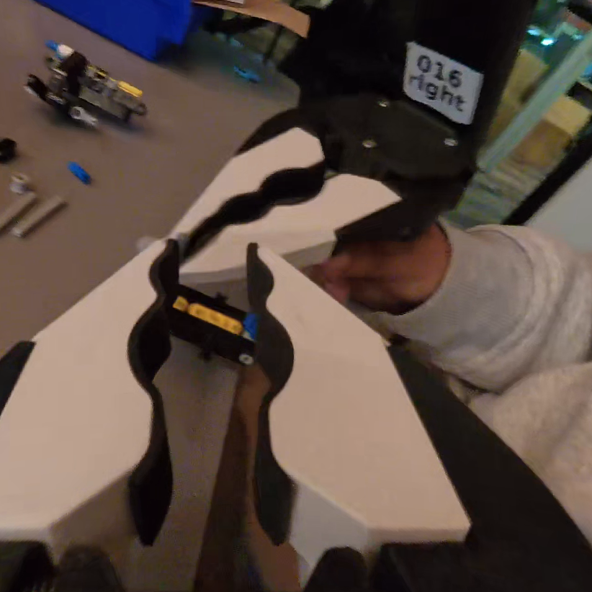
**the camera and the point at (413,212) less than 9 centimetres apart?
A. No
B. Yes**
A

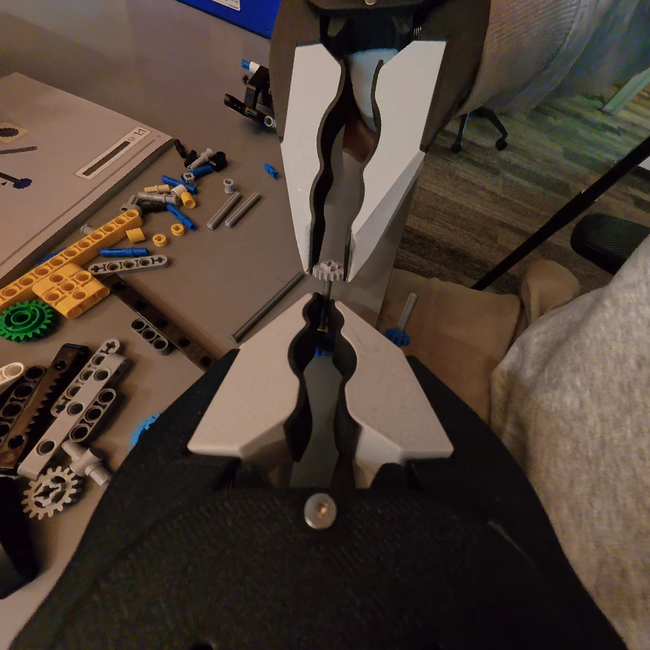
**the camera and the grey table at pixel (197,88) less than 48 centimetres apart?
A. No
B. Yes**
B

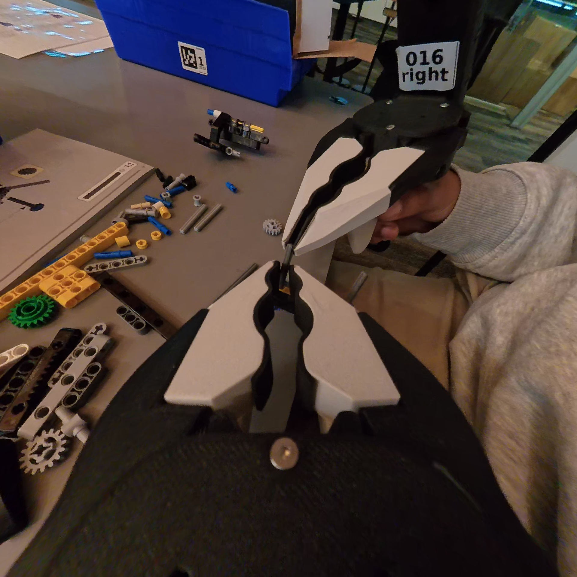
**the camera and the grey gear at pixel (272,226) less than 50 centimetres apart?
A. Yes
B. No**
A

